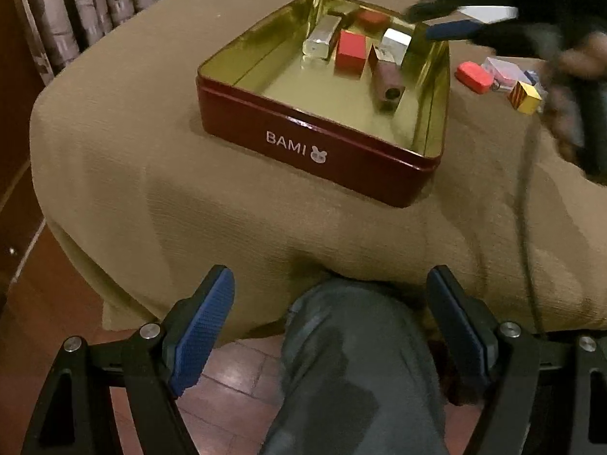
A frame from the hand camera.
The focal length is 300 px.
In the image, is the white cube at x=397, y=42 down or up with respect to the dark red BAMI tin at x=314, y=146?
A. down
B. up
B

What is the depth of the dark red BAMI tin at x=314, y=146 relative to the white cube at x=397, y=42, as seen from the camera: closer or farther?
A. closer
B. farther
A

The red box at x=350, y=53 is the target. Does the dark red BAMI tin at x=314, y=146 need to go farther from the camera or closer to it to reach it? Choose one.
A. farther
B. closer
A

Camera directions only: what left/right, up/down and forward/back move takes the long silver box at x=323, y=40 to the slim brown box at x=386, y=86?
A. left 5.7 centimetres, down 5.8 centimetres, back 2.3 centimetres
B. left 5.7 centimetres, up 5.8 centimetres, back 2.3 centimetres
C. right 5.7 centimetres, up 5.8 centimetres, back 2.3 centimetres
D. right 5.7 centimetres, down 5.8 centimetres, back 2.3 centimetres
D

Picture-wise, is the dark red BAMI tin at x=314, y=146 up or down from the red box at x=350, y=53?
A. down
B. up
A

